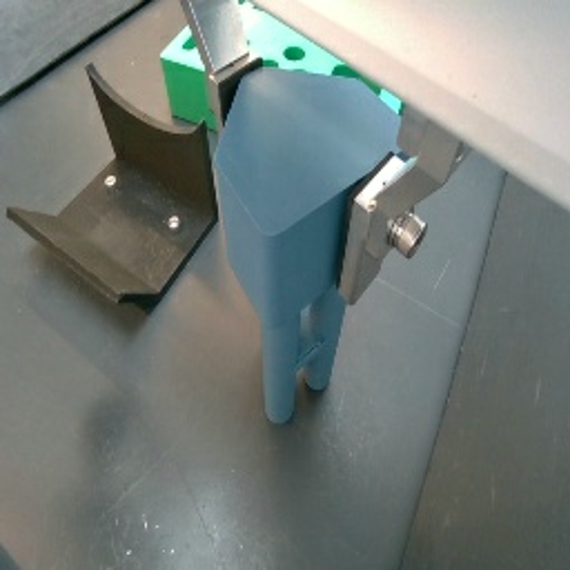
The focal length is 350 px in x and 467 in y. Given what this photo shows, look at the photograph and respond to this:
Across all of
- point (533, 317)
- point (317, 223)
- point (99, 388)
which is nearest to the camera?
point (317, 223)

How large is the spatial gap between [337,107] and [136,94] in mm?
335

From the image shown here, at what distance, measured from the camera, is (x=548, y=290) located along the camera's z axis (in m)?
0.218

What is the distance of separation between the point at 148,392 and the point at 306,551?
126 mm

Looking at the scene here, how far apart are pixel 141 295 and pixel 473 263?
0.261m

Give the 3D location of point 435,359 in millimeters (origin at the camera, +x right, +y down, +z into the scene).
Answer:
(112, 40, 246)

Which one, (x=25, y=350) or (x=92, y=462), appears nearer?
(x=92, y=462)

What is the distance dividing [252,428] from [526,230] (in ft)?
0.761

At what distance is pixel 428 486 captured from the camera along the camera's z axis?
19.9cm

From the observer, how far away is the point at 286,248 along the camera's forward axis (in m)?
0.119

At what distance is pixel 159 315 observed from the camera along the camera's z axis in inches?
10.34

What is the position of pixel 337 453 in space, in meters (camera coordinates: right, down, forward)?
(0.037, 0.079, 0.218)

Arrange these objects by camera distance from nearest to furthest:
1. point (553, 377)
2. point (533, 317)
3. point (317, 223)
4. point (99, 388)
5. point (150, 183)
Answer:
point (317, 223) → point (553, 377) → point (533, 317) → point (99, 388) → point (150, 183)

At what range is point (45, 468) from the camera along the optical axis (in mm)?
213

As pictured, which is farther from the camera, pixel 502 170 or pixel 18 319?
pixel 502 170

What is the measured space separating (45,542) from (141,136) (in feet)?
0.738

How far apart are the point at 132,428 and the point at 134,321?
62mm

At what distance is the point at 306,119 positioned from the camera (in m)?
0.132

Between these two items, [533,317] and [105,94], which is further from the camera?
[105,94]

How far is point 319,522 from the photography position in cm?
20.0

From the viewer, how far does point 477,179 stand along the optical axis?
0.330m

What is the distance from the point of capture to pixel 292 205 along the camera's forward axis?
0.381 feet

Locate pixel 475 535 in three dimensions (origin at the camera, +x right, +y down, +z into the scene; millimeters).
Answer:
(96, 92, 168)
